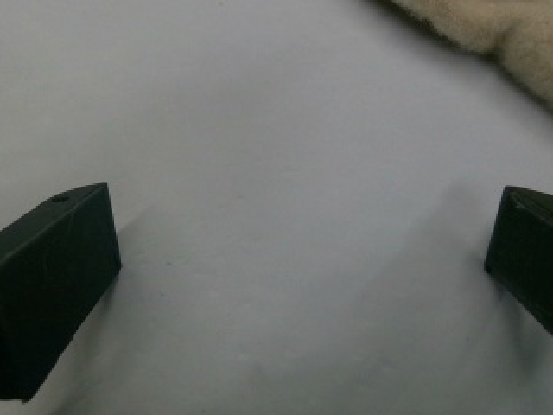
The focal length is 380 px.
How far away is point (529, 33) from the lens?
0.382ft

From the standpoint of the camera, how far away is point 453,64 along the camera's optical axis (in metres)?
0.13

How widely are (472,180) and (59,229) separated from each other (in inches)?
4.11

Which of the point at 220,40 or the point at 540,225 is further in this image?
the point at 220,40

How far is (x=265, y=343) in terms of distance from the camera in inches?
3.50

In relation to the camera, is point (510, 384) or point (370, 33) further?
point (370, 33)

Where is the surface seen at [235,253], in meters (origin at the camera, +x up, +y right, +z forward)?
(-0.012, -0.011, 0.098)

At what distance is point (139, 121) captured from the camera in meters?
0.11

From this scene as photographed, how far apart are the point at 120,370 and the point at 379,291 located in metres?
0.07

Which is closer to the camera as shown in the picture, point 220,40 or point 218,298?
point 218,298

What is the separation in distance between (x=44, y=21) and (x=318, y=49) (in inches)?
3.78

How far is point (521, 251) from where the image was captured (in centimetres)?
7.6

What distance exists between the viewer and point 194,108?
11.6cm

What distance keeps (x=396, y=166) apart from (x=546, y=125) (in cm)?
5.2

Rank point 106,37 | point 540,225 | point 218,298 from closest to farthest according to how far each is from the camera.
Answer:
point 540,225
point 218,298
point 106,37

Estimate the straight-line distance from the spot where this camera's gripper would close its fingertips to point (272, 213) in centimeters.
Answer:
1.5

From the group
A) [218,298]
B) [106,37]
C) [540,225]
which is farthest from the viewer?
[106,37]

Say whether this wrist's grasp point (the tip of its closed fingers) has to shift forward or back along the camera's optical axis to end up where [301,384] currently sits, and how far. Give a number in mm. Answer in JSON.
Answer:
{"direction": "back", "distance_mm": 26}

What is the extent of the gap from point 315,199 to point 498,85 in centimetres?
7.5

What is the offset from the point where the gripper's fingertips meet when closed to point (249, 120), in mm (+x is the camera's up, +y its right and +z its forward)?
(29, -19, 3)

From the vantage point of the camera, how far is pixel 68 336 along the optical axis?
0.07 m

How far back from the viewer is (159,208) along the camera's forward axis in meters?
0.10

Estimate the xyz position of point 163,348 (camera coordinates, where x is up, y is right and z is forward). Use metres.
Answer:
(-0.033, -0.027, 0.088)

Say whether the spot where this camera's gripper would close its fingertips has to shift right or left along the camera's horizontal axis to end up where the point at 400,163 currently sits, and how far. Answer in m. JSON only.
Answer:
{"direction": "right", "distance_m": 0.026}

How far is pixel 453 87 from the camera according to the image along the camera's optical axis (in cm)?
12.2

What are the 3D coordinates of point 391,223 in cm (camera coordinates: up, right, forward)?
(-0.4, 3.1, 10.2)
